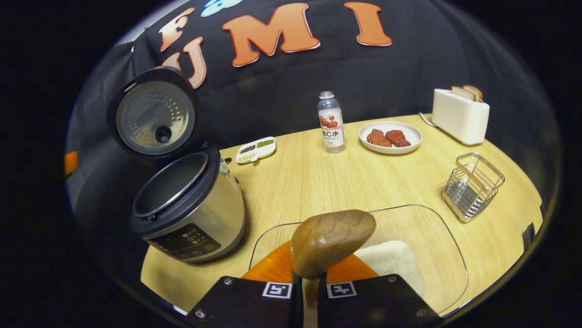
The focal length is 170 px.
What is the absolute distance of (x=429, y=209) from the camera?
0.22m

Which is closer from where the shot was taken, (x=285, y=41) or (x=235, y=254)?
(x=235, y=254)

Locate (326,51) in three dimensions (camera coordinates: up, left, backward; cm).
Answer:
(50.0, -12.3, -49.8)

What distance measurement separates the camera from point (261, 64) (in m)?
0.55

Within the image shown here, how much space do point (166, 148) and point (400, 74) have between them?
869mm

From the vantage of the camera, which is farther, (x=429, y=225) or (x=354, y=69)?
(x=354, y=69)

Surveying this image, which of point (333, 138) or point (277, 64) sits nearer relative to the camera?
point (333, 138)

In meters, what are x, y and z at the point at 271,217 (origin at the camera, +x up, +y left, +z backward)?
(-0.126, 0.042, -0.334)

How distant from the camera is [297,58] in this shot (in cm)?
52.8

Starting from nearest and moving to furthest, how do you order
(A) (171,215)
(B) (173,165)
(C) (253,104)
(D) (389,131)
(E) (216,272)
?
(A) (171,215), (E) (216,272), (B) (173,165), (D) (389,131), (C) (253,104)

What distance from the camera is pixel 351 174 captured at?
37.6cm

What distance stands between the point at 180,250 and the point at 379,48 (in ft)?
2.99

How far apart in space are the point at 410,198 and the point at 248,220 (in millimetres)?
343

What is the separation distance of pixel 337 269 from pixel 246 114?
0.74 m

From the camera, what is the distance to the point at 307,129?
28.65 inches

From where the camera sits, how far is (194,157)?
0.977 ft

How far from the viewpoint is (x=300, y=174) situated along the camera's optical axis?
0.44 m

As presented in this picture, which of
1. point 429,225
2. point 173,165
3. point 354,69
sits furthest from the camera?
point 354,69

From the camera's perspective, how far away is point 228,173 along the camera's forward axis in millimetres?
294

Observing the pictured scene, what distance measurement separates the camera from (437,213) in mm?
199

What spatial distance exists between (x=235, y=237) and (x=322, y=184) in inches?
9.13

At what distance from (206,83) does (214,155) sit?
566 millimetres

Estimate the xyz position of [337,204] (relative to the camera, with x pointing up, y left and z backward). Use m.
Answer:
(-0.091, -0.091, -0.310)
